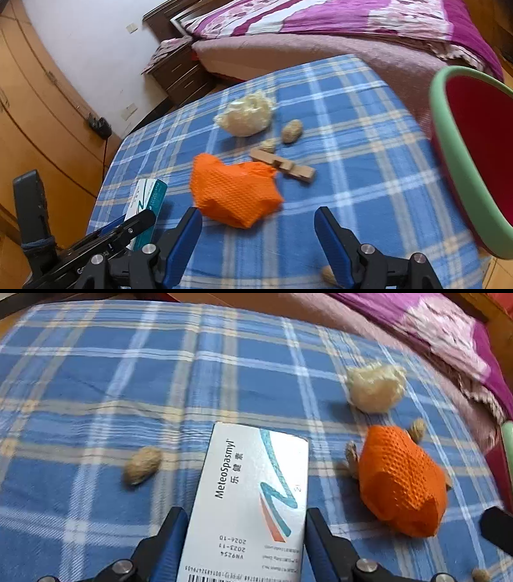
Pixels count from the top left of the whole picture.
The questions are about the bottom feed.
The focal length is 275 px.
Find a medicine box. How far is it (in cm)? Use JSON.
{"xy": [247, 519], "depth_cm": 11.2}
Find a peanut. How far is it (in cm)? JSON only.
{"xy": [141, 464], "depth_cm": 14.2}
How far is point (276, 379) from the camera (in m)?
0.232
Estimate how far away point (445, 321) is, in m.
0.858
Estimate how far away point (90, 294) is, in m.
1.195
